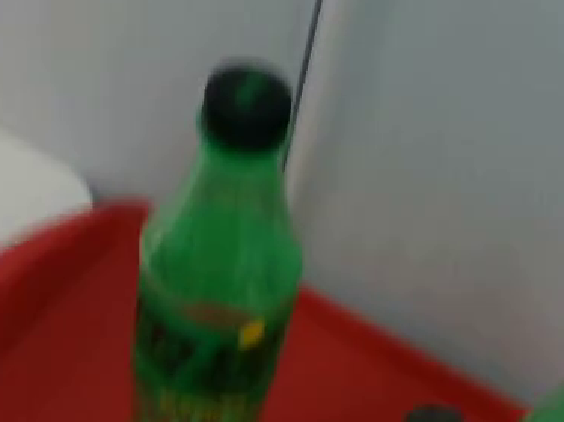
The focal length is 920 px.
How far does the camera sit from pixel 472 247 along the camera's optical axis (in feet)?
1.583

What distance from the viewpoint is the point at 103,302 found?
0.542 m

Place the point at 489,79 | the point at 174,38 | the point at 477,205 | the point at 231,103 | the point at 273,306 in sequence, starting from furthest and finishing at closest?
the point at 174,38, the point at 477,205, the point at 489,79, the point at 273,306, the point at 231,103

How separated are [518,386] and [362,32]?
231 mm

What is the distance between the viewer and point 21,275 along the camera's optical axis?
1.691 ft

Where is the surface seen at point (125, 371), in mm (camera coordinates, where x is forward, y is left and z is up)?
(513, 86, -89)

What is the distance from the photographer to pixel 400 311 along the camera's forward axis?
0.538 metres

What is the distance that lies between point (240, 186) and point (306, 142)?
0.579ft

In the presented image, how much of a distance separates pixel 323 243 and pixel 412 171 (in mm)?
85

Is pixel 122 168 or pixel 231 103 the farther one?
pixel 122 168

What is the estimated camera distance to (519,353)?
0.512 meters

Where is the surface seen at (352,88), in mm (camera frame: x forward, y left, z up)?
(458, -35, 62)

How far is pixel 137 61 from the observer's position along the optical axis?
517 mm

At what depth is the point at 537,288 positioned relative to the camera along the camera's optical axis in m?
0.478

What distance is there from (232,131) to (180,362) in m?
0.106

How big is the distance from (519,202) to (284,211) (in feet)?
0.516

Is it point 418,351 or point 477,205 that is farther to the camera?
point 418,351

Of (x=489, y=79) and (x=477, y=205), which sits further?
(x=477, y=205)

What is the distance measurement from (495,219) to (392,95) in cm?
8.3

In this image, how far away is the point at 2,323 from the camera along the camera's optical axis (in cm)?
50.5

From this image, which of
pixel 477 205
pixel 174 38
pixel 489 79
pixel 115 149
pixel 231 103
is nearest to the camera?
pixel 231 103

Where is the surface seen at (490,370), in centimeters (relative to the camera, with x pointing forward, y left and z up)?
(53.1, -12.2, -9.3)

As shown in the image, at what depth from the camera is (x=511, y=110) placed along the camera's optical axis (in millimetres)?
422
